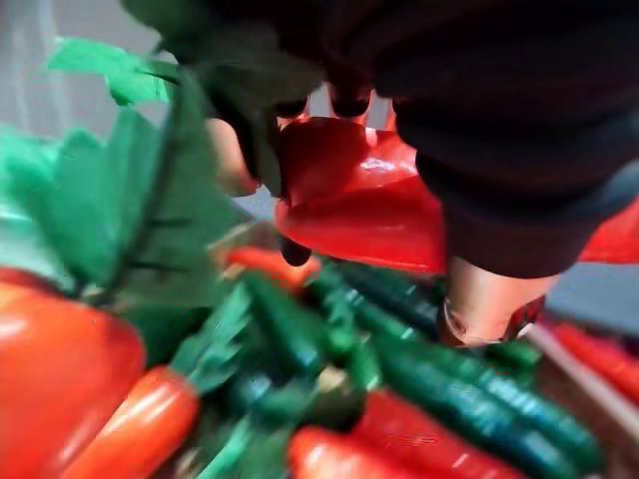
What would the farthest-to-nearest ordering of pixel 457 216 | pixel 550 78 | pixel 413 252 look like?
pixel 413 252, pixel 457 216, pixel 550 78

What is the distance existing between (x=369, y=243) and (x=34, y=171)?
134 mm

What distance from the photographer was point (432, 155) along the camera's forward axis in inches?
2.38

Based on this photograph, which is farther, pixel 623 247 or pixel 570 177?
pixel 623 247

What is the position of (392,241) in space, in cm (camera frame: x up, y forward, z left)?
(0.2, 9.2, -2.0)

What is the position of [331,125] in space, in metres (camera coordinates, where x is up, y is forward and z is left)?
(0.044, 0.109, -0.001)

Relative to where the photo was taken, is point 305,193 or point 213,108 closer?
point 213,108

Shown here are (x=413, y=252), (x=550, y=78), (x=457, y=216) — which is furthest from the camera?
(x=413, y=252)

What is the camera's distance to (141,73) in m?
0.113

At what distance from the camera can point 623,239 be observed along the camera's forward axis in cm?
8.4

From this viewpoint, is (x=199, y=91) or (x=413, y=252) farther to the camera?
(x=413, y=252)

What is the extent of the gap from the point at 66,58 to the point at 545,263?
175 millimetres

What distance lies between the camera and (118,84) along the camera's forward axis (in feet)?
0.375

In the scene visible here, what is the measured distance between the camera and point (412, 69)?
0.169 ft

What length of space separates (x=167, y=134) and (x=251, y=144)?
0.024m

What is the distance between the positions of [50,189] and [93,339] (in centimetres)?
6.2

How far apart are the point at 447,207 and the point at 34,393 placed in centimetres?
12.1

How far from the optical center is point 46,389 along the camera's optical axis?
0.087 metres

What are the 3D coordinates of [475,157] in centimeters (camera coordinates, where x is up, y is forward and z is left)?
(1.6, 5.4, -2.6)

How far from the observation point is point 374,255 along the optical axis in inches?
3.97

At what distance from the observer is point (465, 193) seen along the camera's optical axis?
0.203 ft

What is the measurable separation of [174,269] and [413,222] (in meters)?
0.081

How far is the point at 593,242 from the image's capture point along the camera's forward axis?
85 mm
